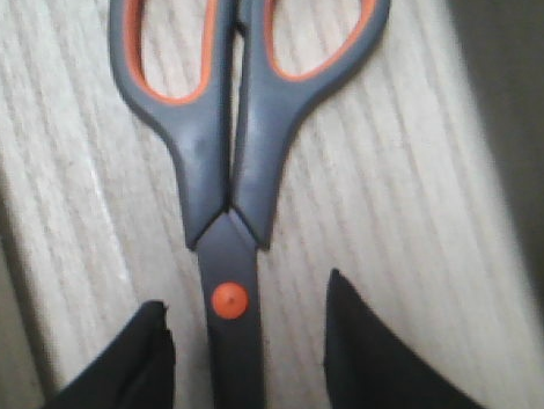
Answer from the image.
How far away does the spot at (x=441, y=285) sit from the point where this was shot? Answer in a sentence.
The distance from the camera to the spot at (x=441, y=285) is 0.176 meters.

What's the depth to the spot at (x=100, y=192)? Answer in a sentence.
The z-distance from the camera to the spot at (x=100, y=192) is 0.158 meters.

Distance of the spot at (x=145, y=97) relative to the spot at (x=542, y=177)? Answer in a sentence.
The direct distance between the spot at (x=542, y=177) and the spot at (x=145, y=97) works out to 0.124 meters.

How far away from the viewer does the spot at (x=145, y=97) sit? Answer in a sentence.
The scene depth at the spot at (x=145, y=97) is 0.155 meters.

From this vantage point, how far off is the spot at (x=200, y=373)? Answer in a sentence.
In camera coordinates, the spot at (x=200, y=373) has a depth of 0.161 meters.

